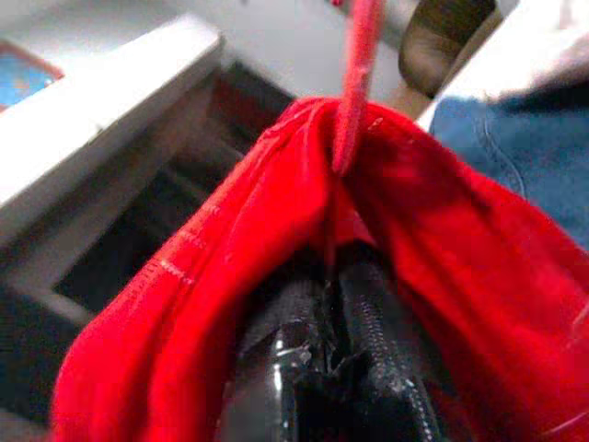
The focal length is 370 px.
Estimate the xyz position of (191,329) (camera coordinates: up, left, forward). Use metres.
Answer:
(-0.020, 0.018, 0.065)

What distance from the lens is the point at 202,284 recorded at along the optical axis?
68mm

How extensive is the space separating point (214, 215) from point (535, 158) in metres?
0.270

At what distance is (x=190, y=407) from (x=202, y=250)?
1.09 inches

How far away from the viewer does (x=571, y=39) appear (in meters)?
0.183

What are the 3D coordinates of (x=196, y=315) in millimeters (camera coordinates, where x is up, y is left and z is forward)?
(-17, 17, 66)

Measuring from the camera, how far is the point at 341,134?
0.078 metres

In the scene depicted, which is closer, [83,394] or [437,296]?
[83,394]

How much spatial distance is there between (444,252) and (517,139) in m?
0.234

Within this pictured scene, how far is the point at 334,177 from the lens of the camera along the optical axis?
0.261 feet

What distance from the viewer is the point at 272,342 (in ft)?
0.188

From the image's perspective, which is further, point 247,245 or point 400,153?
point 400,153

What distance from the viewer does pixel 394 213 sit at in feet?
0.299

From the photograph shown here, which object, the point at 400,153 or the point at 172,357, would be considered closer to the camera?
the point at 172,357

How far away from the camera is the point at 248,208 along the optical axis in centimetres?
7.2

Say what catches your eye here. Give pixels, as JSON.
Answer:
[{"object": "thin red bar", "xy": [355, 73]}]

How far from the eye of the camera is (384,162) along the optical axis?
8.9 centimetres

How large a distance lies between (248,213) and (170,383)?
0.033 m
